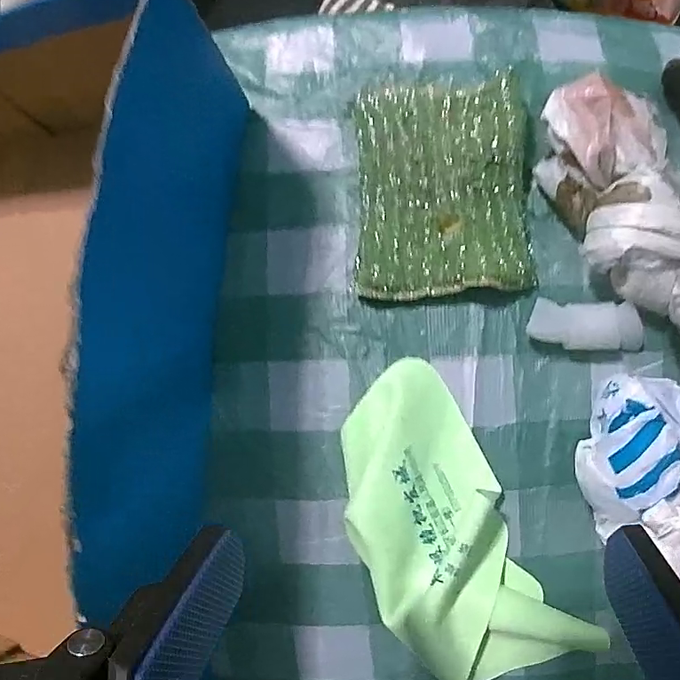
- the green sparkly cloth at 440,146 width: 7.2 centimeters.
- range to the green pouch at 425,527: 21.5 centimeters.
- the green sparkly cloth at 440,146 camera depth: 22.2 centimeters.
